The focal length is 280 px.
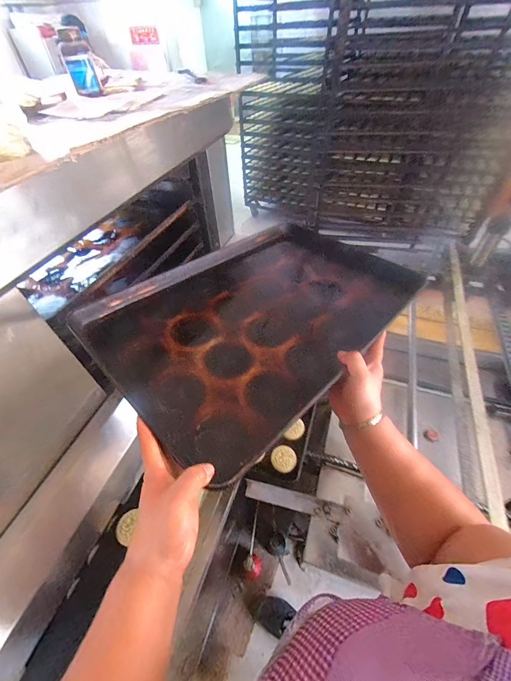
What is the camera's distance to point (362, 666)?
0.22m

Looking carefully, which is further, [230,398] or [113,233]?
[113,233]

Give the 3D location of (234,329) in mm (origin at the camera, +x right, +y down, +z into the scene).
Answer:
(-37, -19, 507)

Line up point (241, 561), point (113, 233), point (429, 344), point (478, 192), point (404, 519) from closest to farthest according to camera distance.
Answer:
1. point (404, 519)
2. point (113, 233)
3. point (429, 344)
4. point (241, 561)
5. point (478, 192)

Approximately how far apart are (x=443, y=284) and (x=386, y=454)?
832 millimetres

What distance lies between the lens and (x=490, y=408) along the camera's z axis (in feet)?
3.09

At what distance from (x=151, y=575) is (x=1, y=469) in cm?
38.5

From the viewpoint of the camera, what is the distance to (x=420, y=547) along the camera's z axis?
372 mm

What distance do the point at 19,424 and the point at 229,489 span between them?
1.718 ft

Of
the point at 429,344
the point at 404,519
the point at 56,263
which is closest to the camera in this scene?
the point at 404,519

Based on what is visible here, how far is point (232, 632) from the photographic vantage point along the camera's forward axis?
1061 millimetres

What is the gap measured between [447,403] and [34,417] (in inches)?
43.37

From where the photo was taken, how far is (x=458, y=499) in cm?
37.5

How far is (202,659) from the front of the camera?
1.00 m

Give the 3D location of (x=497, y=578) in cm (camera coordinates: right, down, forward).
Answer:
(19.7, 19.4, 23.3)

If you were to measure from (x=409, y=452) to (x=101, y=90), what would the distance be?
3.207 ft

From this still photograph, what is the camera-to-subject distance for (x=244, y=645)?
1.04 metres

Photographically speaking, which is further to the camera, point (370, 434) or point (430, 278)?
point (430, 278)

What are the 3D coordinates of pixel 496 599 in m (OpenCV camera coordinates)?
(0.184, 0.198, 0.217)

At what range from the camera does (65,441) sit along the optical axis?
1.847 feet

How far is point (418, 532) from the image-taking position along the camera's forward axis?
0.37 meters

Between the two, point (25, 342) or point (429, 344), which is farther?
point (429, 344)

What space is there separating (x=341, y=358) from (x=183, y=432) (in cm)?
25.0
